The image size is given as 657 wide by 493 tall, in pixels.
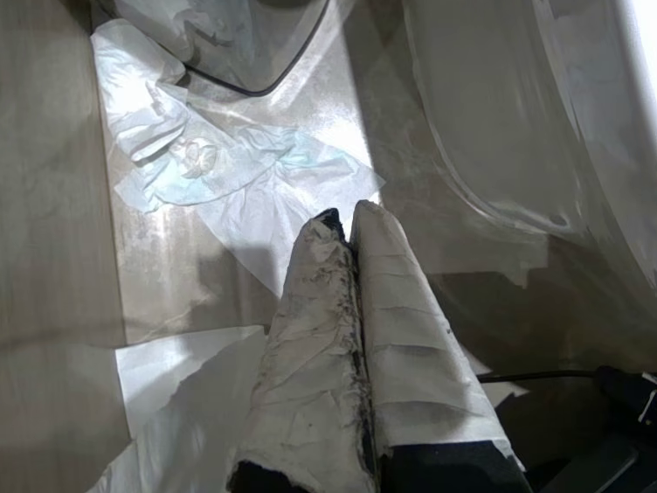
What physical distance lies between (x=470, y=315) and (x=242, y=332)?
247 mm

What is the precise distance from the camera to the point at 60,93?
521 millimetres

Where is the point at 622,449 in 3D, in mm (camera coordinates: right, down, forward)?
(215, 149, 433)

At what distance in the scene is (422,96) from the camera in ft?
2.103

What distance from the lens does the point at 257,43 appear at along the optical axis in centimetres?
53.3

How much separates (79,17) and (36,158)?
20.3 centimetres

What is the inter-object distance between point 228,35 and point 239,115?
0.401 feet

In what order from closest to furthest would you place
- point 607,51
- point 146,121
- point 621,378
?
point 607,51
point 621,378
point 146,121

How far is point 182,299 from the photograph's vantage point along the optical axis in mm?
625

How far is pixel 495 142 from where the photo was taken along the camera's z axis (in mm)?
621

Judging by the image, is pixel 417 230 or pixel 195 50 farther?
pixel 417 230

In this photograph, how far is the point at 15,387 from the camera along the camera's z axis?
1.297 ft

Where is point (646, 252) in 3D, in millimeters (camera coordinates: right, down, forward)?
(117, 2, 219)

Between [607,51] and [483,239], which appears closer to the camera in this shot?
[607,51]

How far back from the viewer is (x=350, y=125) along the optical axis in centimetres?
63.5

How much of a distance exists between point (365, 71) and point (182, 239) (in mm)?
270

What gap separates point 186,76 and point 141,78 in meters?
0.047

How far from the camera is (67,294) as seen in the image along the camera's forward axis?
0.495 meters

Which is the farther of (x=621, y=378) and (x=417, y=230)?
(x=417, y=230)

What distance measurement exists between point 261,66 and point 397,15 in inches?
6.76

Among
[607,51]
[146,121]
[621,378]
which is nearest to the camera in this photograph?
[607,51]

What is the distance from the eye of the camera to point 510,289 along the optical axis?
0.635 m

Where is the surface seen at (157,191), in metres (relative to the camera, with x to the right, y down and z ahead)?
(-0.185, -0.059, 0.619)
